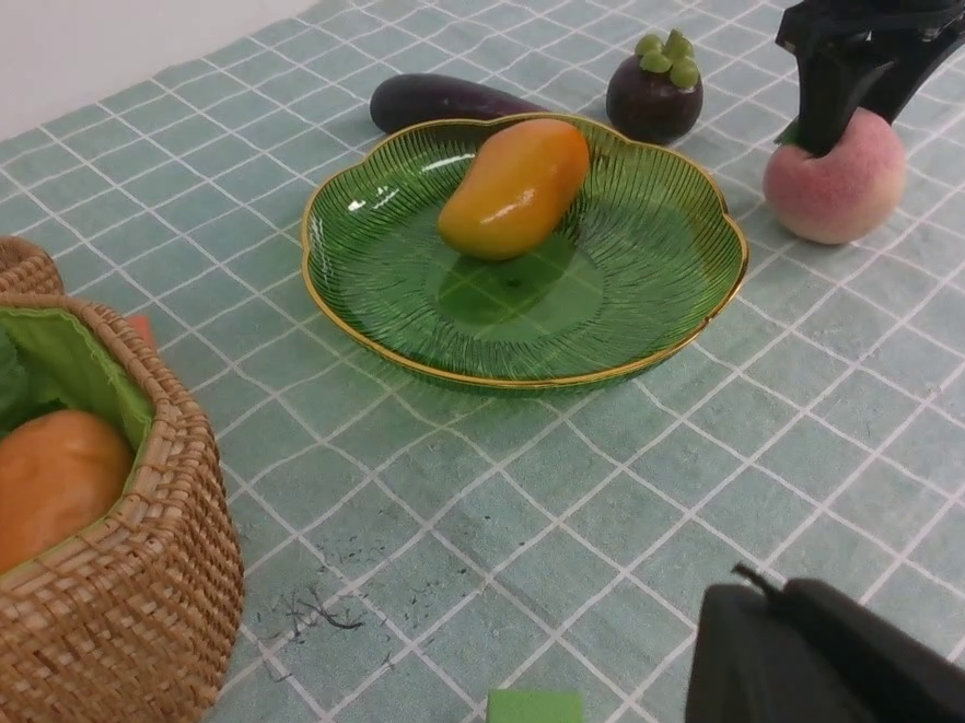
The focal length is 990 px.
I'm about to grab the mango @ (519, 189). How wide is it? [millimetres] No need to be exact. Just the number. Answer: 58
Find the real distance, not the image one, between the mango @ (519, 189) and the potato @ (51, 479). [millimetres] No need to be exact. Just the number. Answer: 300
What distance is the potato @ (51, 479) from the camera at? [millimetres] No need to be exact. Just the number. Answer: 355
